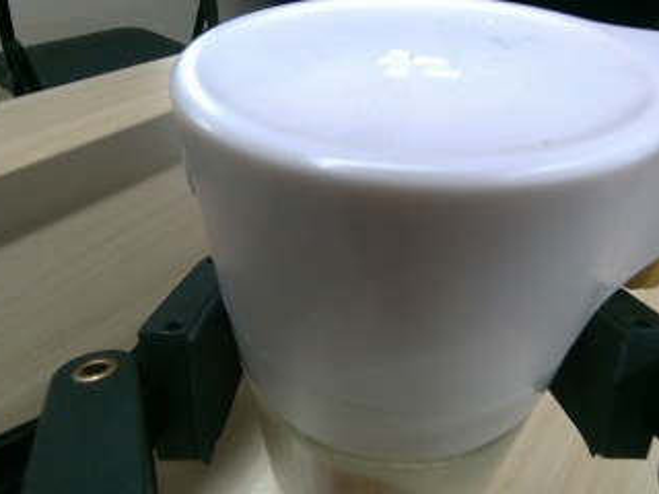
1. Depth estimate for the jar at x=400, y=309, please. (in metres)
Approx. 0.054 m
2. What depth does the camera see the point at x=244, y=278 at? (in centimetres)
Approx. 6.3 cm
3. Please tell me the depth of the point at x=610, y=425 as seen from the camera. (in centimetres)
Approx. 7.3 cm
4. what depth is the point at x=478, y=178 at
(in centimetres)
Approx. 4.4 cm
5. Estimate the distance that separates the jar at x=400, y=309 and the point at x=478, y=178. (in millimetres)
Approx. 19 mm
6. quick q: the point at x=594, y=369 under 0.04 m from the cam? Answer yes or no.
No
